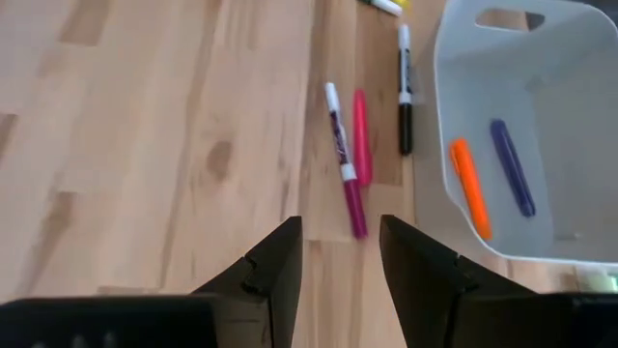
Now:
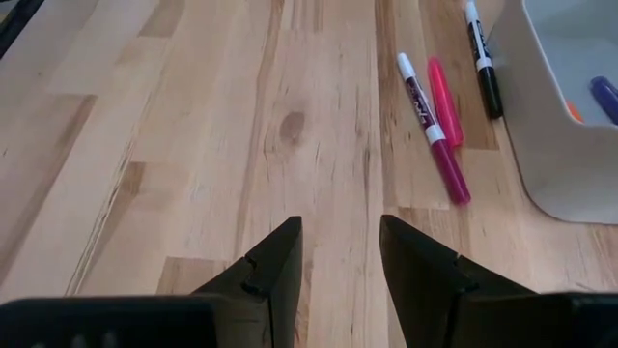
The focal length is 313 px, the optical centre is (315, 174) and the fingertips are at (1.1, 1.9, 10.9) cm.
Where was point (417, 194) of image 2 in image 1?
[325, 228]
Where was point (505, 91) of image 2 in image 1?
[416, 131]
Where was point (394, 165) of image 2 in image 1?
[309, 200]
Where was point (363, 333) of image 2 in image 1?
out of view
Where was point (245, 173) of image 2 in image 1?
[172, 207]
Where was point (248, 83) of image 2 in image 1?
[178, 108]
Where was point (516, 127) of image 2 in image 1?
[419, 168]
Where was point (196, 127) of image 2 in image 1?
[125, 156]
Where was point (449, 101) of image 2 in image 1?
[365, 140]
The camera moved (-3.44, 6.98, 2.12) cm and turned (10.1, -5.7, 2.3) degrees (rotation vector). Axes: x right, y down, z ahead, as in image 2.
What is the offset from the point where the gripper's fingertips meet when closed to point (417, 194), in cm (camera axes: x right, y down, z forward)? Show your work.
Match in image 1: (325, 228)
Lens distortion: small
With the camera's turn undone = (325, 228) rotated by (-10.1, 5.7, -2.3) degrees = (361, 287)
Parallax in y = 287 - 194 = 93 px
Pixels from centre = 287 - 174 = 113 px
Depth = (focal length * move down - pixels from centre * move ahead) / parallax = (313 * 6.98 - 113 * 2.12) / 93 = (2184.74 - 239.56) / 93 = 1945.18 / 93 = 20.9 cm
Right of the camera = (x - centre x) * depth / focal length = (417 - 315) * 20.9 / 313 = 6.8 cm
Down from the camera = (y - centre y) * depth / focal length = (194 - 174) * 20.9 / 313 = 1.3 cm
From the fingertips = (right, down, depth) - fingertips = (6.8, 1.3, 20.9) - (1.1, 1.9, 10.9) = (5.7, -0.6, 10.0) cm
Would the fingertips close on that exact spot? no
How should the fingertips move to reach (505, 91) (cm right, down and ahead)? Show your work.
Match in image 1: (416, 131)
Lens distortion: small
With the camera's turn undone = (416, 131) rotated by (-10.1, 5.7, -2.3) degrees = (450, 181)
Parallax in y = 181 - 91 = 90 px
Pixels from centre = 181 - 174 = 7 px
Depth = (focal length * move down - pixels from centre * move ahead) / parallax = (313 * 6.98 - 7 * 2.12) / 90 = (2184.74 - 14.84) / 90 = 2169.9 / 90 = 24.1 cm
Right of the camera ≈ 14.8 cm
Down from the camera ≈ -6.5 cm
From the fingertips = (right, down, depth) - fingertips = (14.8, -6.5, 24.1) - (1.1, 1.9, 10.9) = (13.7, -8.4, 13.2) cm
Would the fingertips close on that exact spot? no
